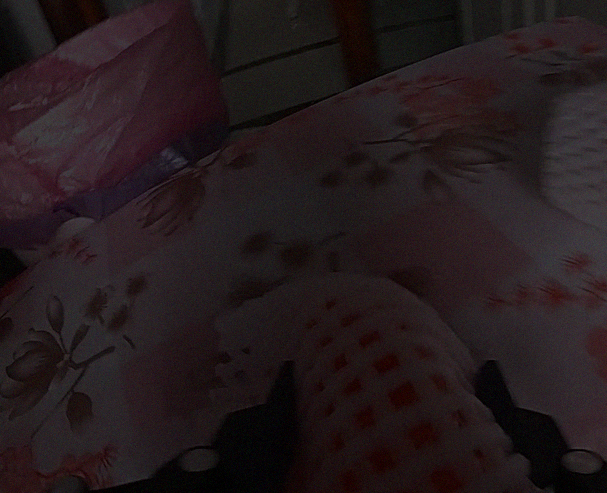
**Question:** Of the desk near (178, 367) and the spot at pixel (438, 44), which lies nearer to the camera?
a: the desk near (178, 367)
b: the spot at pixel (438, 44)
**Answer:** a

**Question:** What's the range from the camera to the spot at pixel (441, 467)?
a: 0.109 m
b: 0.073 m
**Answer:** b

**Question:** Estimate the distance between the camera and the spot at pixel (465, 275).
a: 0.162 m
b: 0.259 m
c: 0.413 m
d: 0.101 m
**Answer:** a

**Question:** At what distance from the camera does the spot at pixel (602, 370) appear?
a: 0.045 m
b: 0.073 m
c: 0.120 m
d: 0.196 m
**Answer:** c

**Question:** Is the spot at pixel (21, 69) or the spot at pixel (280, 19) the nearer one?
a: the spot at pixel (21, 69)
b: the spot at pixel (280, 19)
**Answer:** a

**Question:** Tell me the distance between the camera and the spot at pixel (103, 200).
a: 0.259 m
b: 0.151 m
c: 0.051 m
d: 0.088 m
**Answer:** a

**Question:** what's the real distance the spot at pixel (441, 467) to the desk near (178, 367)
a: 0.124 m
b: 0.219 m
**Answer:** a

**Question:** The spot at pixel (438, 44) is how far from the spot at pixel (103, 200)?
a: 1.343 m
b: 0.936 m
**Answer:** a

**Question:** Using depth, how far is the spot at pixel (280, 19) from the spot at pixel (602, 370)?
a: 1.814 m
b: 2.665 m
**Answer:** b

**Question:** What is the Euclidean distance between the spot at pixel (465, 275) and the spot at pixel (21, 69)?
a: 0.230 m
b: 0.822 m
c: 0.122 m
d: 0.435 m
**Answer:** d

